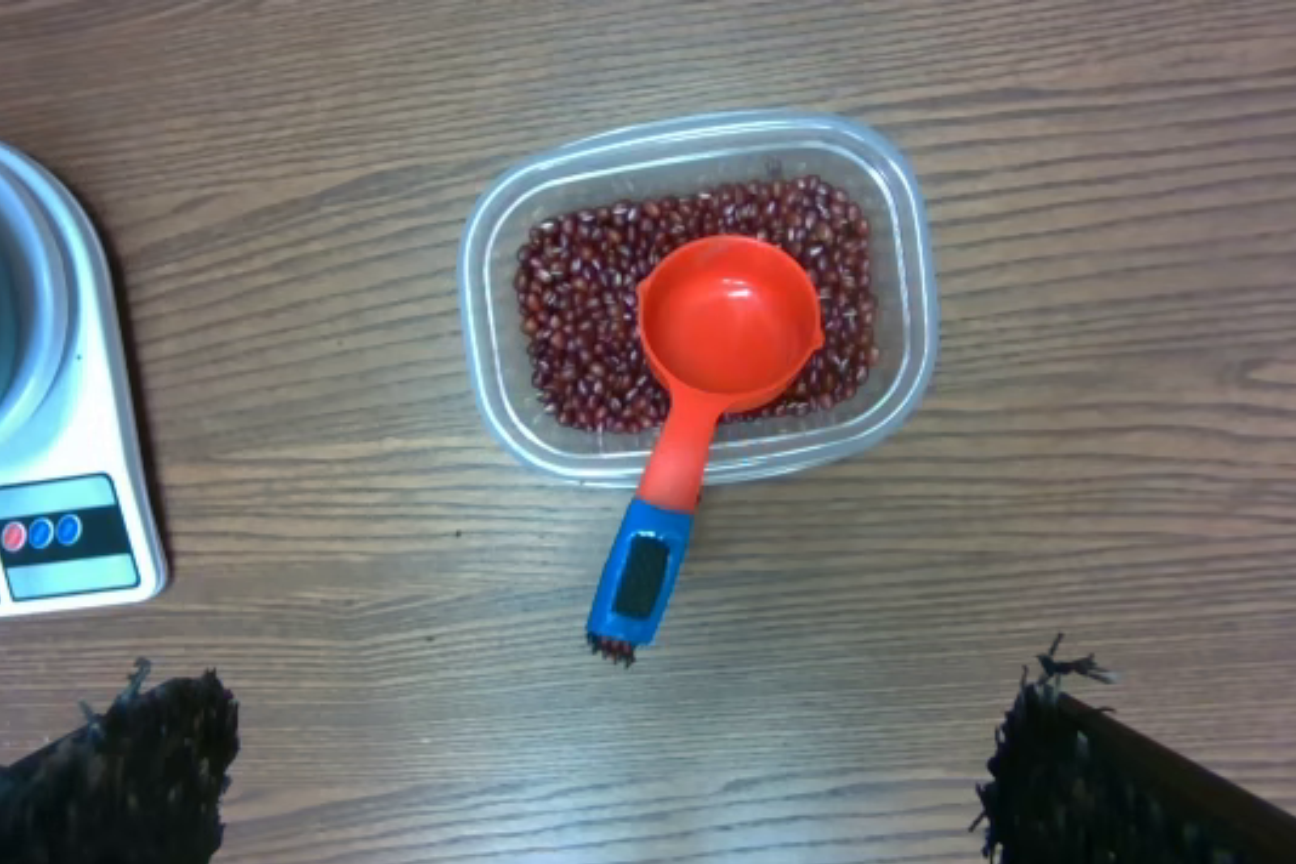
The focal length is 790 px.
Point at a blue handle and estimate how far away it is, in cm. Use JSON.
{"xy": [639, 578], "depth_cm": 25.6}
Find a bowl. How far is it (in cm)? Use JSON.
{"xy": [666, 158], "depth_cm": 26.8}
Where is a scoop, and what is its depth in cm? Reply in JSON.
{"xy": [731, 304], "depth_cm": 28.6}
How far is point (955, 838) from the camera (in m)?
0.343
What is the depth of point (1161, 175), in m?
0.314
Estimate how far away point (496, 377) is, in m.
0.276
